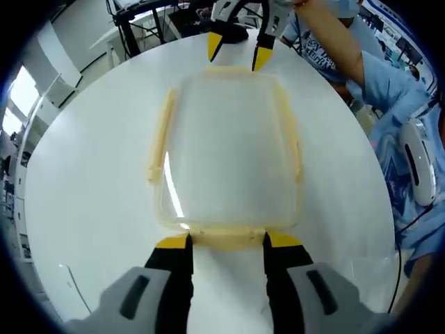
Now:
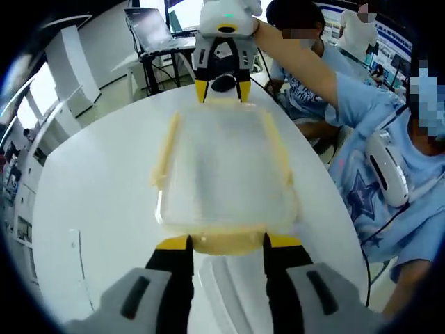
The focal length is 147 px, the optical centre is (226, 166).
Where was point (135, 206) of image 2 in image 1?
[123, 246]
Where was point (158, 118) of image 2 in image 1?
[138, 85]
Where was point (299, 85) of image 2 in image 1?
[317, 49]
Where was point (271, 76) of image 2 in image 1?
[279, 35]
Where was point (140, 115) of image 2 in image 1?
[114, 86]
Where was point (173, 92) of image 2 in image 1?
[160, 50]
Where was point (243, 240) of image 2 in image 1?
moved
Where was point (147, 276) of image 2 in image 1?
on the gripper
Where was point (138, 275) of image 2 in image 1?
on the gripper
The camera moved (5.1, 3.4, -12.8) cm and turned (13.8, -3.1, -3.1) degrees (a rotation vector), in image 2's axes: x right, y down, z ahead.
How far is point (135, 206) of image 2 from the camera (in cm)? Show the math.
Same point in image 1: (123, 246)
Lens distortion: too large to triangulate
Estimated depth ≈ 22.4 cm
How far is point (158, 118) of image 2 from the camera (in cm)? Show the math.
Same point in image 1: (138, 85)
Lens distortion: too large to triangulate
Estimated depth ≈ 35.6 cm
